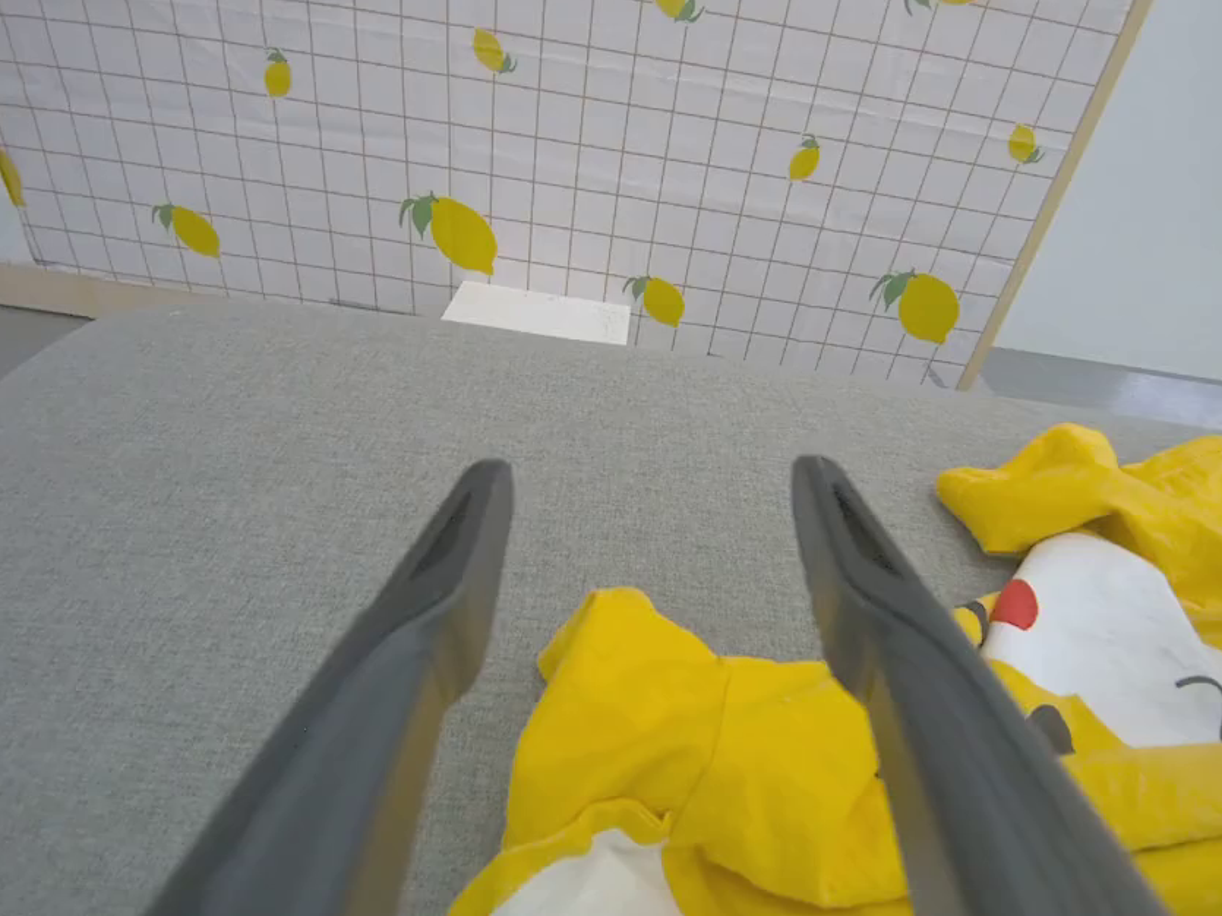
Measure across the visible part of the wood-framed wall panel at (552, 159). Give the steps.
Actual size ≈ 125.5 cm
Opposite edges: (10, 159), (1077, 159)
Size in the image = 1077 − 10 = 1067 px
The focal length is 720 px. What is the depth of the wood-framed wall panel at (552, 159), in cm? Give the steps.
Depth = focal length × actual size / size in the image = 720 × 125.5 / 1067 = 84.7 cm
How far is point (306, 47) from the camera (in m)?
0.758
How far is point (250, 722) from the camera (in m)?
0.209
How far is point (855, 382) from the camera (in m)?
0.426
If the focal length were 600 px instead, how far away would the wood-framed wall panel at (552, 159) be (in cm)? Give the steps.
Depth = focal length × actual size / size in the image = 600 × 125.5 / 1067 = 70.6 cm
